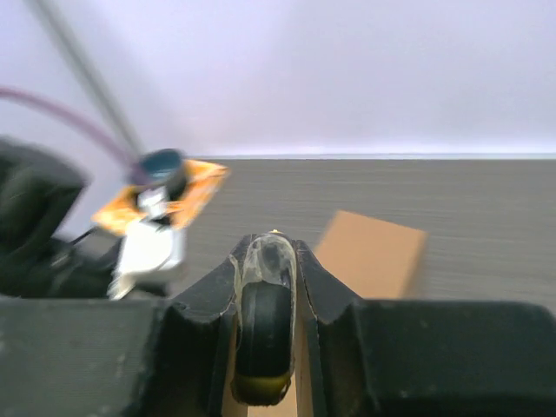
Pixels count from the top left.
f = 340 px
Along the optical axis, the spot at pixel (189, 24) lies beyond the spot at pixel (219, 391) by twenty-four inches.
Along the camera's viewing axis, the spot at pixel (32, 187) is nine inches out.
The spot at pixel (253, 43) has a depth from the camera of twenty-six inches.
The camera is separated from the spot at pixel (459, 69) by twenty-two inches.
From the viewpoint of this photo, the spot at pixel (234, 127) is thirty-two inches away.
